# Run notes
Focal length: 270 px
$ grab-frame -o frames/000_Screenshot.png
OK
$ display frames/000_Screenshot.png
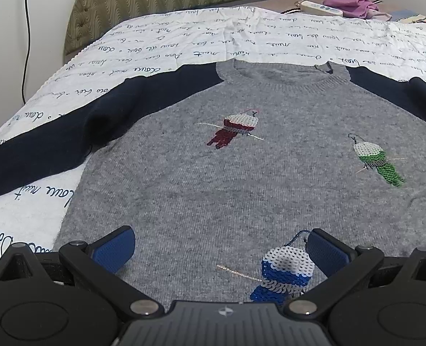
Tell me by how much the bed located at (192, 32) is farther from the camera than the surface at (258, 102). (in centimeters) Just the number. 25.5
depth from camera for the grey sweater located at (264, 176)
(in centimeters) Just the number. 23.0
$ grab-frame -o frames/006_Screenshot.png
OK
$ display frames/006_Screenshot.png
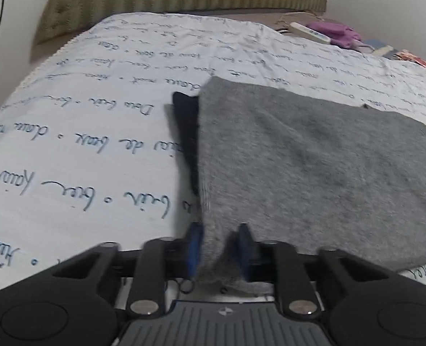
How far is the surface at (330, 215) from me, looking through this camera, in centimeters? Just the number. 21.3
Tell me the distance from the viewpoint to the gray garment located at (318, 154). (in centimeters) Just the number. 23.7
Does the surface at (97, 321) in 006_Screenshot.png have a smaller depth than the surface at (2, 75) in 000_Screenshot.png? Yep.
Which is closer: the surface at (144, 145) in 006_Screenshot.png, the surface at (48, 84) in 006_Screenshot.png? surface at (144, 145) in 006_Screenshot.png
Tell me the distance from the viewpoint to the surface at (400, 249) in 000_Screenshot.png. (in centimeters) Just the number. 16.1
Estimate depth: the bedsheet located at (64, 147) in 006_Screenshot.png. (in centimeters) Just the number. 23.0
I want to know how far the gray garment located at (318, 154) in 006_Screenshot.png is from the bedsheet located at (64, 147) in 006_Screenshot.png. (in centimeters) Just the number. 23.8
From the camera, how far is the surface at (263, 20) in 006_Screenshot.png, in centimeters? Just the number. 108.3
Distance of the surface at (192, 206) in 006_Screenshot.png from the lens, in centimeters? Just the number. 20.7
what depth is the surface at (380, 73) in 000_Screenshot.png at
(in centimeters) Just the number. 37.5
